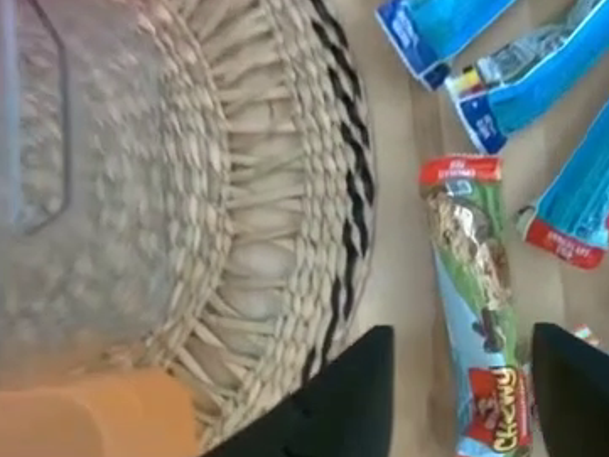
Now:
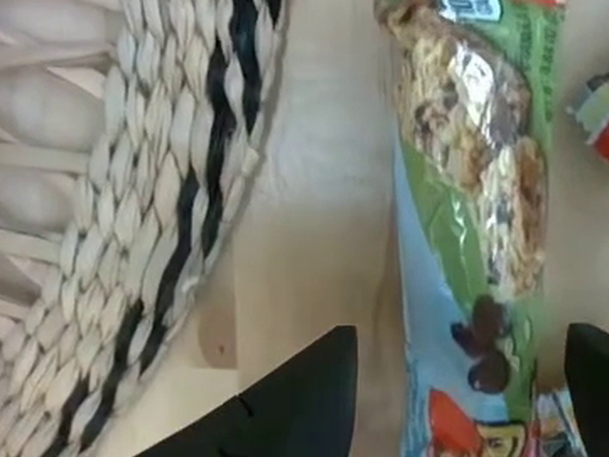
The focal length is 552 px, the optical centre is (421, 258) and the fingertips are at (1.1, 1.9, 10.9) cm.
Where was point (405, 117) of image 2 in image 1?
[438, 236]
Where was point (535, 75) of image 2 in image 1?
[491, 212]
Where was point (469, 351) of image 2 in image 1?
[481, 334]
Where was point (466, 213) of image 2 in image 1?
[470, 272]
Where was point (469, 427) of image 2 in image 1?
[489, 377]
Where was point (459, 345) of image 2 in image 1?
[476, 332]
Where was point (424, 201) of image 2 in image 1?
[450, 270]
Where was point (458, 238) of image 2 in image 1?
[468, 283]
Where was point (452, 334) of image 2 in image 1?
[472, 328]
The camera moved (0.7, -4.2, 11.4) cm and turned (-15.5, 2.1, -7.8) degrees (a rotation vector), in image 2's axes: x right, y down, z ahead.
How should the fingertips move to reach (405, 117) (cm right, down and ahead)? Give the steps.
Same point in image 1: (438, 236)
Lens distortion: small, but the shift is too small to rely on once the turn is undone
Depth by eye ≈ 9.1 cm
Right of the camera = (x - centre x) × depth / focal length = (405 - 421) × 9.1 / 552 = -0.3 cm
Down from the camera = (y - centre y) × depth / focal length = (117 - 258) × 9.1 / 552 = -2.3 cm
From the fingertips = (right, down, depth) - fingertips = (-0.3, -2.3, 9.1) - (1.1, 1.9, 10.9) = (-1.4, -4.2, -1.8) cm
Between the fingers? no
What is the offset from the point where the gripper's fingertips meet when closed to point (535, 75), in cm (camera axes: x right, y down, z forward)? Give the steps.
Same point in image 1: (491, 212)
Lens distortion: small
Without the rotation = (491, 212) rotated by (15.5, -2.1, 7.8) degrees = (490, 65)
Shift in x = 490 - 535 = -45 px
Pixels from centre = 490 - 421 = 69 px
Depth = (focal length × move right - pixels from centre × move ahead) / shift = (552 × 0.7 - 69 × 11.4) / (-45) = (386.4 - 786.6) / (-45) = -400.2 / (-45) = 8.9 cm
Right of the camera = (x - centre x) × depth / focal length = (535 - 421) × 8.9 / 552 = 1.8 cm
Down from the camera = (y - centre y) × depth / focal length = (75 - 258) × 8.9 / 552 = -3.0 cm
From the fingertips = (right, down, depth) - fingertips = (1.8, -3.0, 8.9) - (1.1, 1.9, 10.9) = (0.7, -4.9, -2.0) cm
Between the fingers? no
